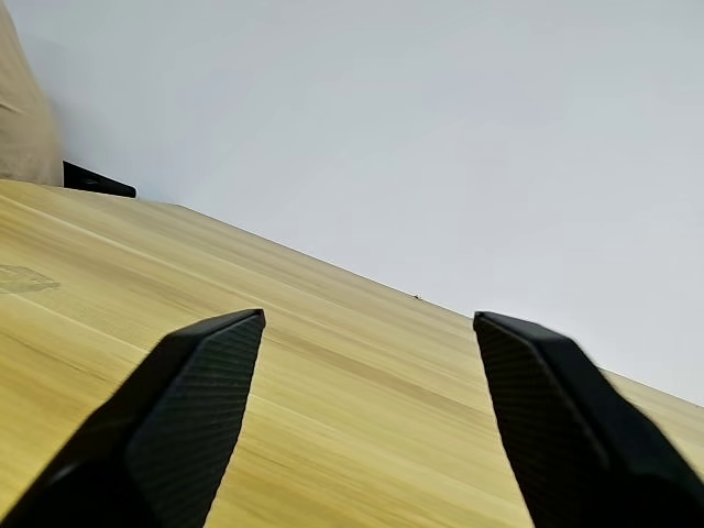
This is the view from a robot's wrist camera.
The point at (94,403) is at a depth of 18.0 cm.
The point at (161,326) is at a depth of 27.7 cm.
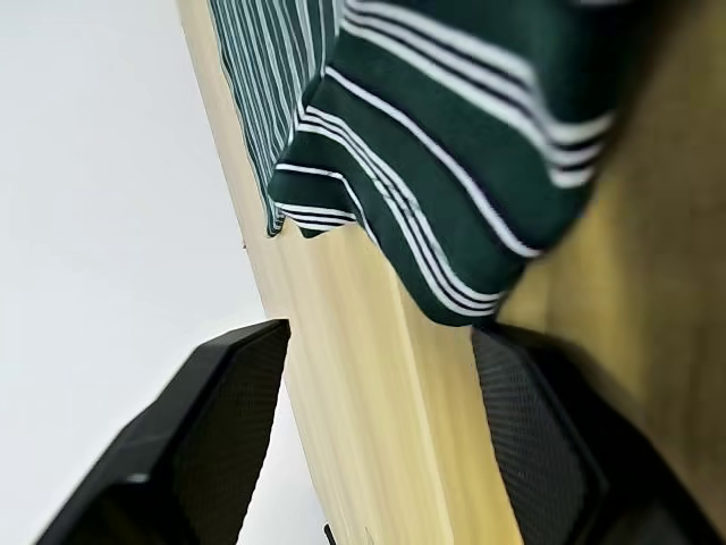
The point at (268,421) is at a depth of 8.7 cm.
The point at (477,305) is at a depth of 9.1 cm.
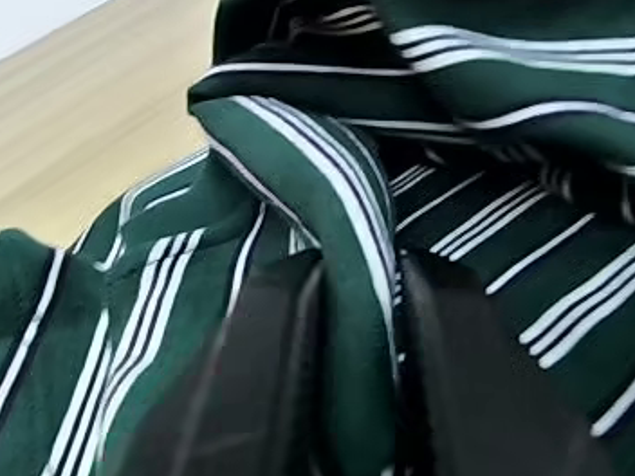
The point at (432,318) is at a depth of 6.9 cm.
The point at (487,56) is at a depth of 10.9 cm.
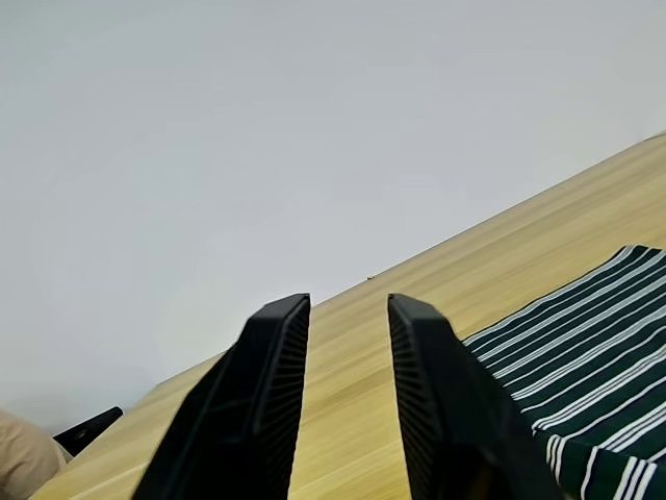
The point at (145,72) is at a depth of 59.3 cm.
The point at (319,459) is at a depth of 29.3 cm.
